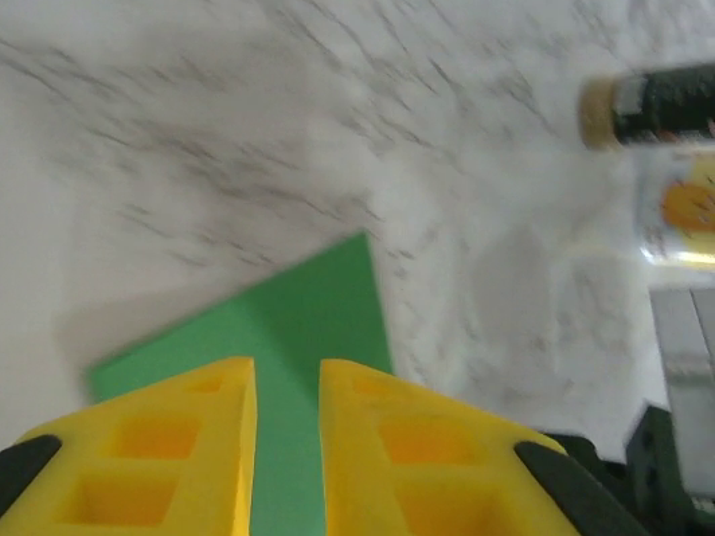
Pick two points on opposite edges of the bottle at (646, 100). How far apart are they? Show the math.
Physical size ≈ 3.2 cm
Endpoints: (645, 73), (650, 143)
Size in the image = sqrt((650 - 645)^2 + (143 - 73)^2) = 70 px
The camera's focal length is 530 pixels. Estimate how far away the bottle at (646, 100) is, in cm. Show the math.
Distance = focal length * physical size / size in the image = 530 * 3.2 / 70 = 24.2 cm
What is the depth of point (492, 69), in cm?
21.6
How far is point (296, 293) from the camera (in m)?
0.16
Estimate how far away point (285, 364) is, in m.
0.16
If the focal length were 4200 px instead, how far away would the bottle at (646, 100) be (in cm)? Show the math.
Distance = focal length * physical size / size in the image = 4200 * 3.2 / 70 = 192.0 cm
